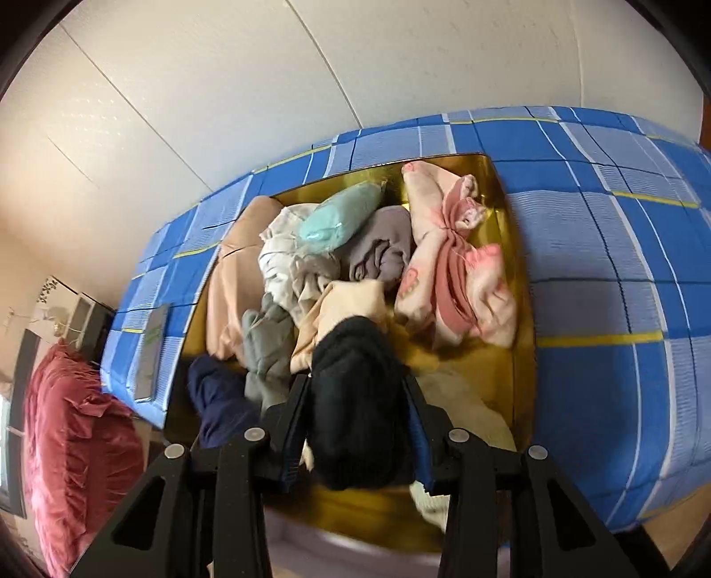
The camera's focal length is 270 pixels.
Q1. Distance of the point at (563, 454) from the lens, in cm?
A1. 12.5

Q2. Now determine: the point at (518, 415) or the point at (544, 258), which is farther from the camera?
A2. point at (544, 258)

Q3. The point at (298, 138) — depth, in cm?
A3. 40.7

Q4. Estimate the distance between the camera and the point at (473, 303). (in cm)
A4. 17.0

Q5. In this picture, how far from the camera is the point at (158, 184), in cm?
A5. 52.8

